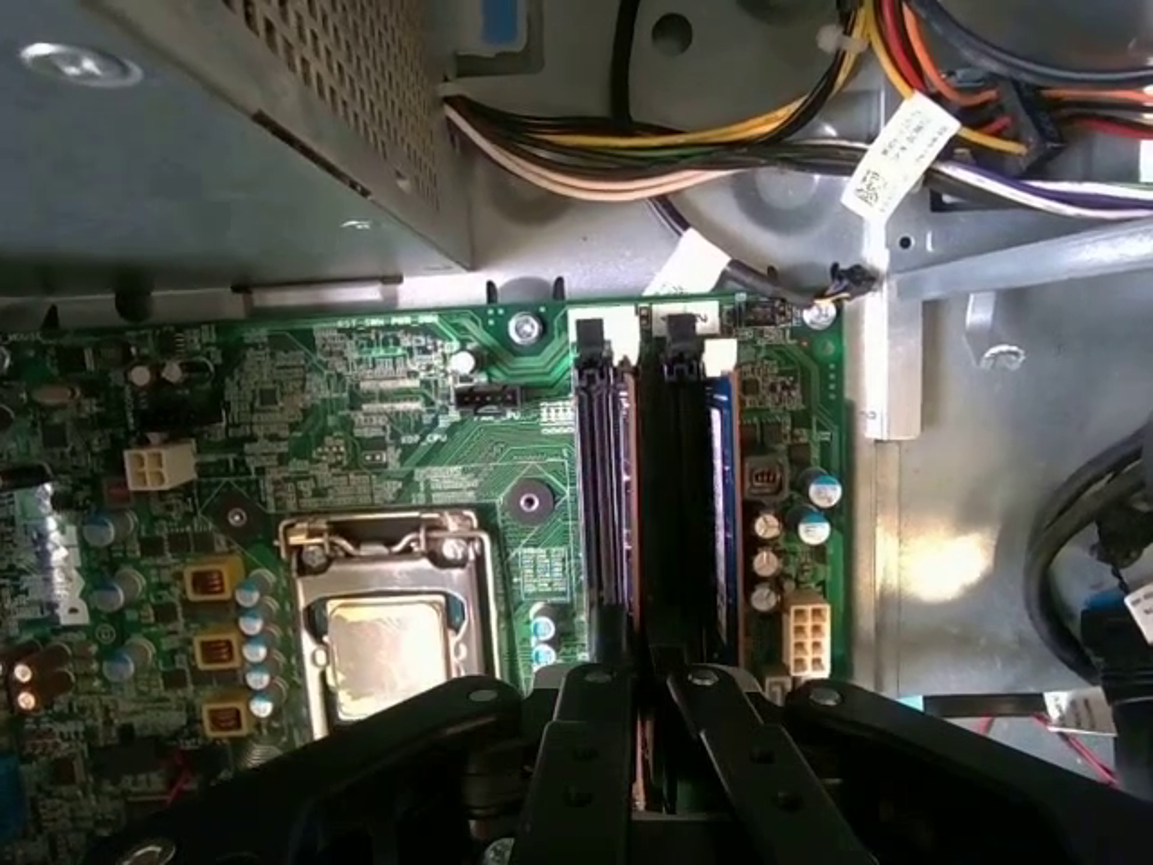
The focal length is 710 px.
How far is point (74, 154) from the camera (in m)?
0.06
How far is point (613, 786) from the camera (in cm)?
8.3
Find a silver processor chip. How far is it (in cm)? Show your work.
Pixel: (390, 653)
Endpoints: (329, 661), (446, 654)
Span in the image = √((446 − 329)² + (661 − 654)²) = 117 px
Actual span ≈ 3.0 cm
Distance from the camera = focal length × actual span / span in the image = 710 × 3.0 / 117 = 18.2 cm
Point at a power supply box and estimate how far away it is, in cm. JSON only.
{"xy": [217, 128], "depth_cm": 6.0}
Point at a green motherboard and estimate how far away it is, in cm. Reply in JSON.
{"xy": [361, 395], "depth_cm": 17.7}
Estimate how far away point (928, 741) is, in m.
0.09
